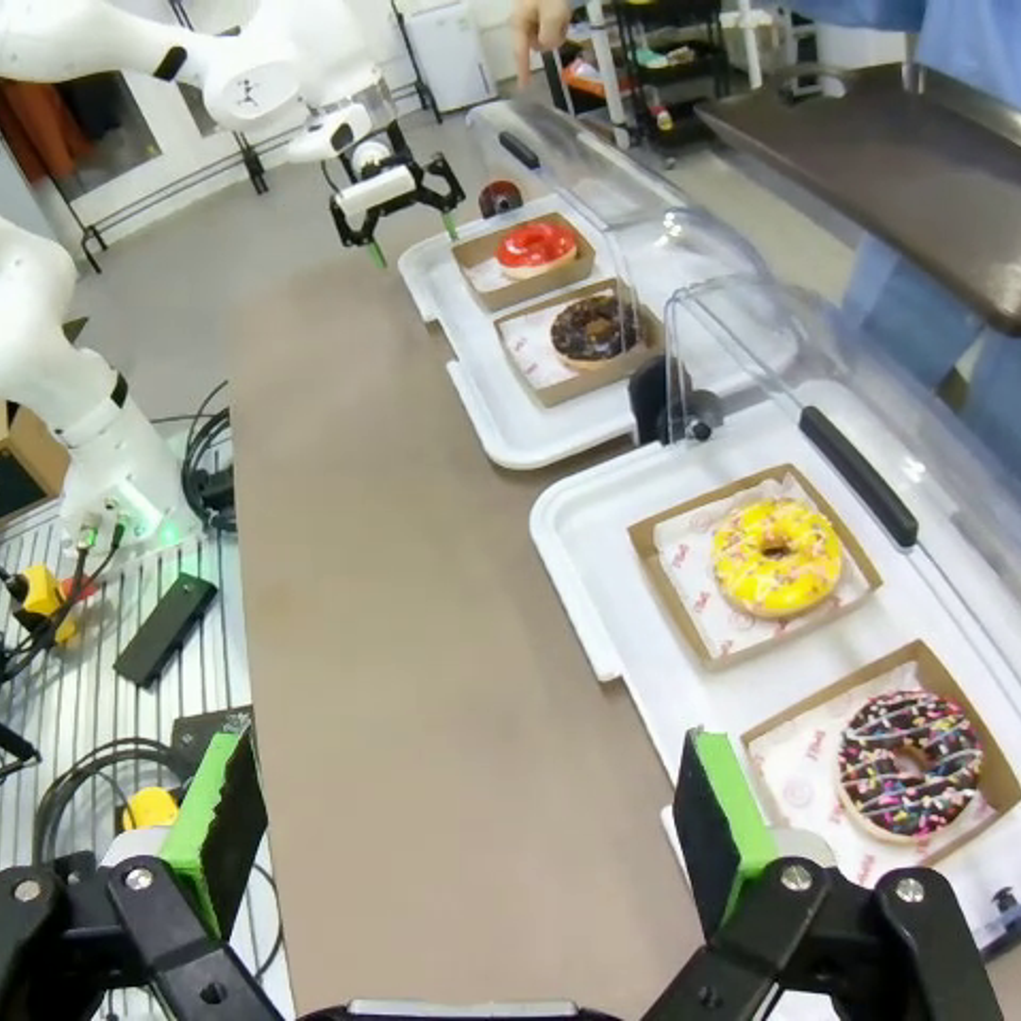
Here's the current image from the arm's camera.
### If you ran np.fliplr on the photo, which side would the yellow sprinkled donut near (x=777, y=551) appear on, right or left?
left

### If you nudge a selection box from the yellow sprinkled donut near (x=777, y=551) to the chocolate donut near (x=592, y=330) on this image using arrow keys, do you press left or right?
left

### If the picture were flipped upside down, would the chocolate donut near (x=592, y=330) be above the yellow sprinkled donut near (x=777, y=551)?
no

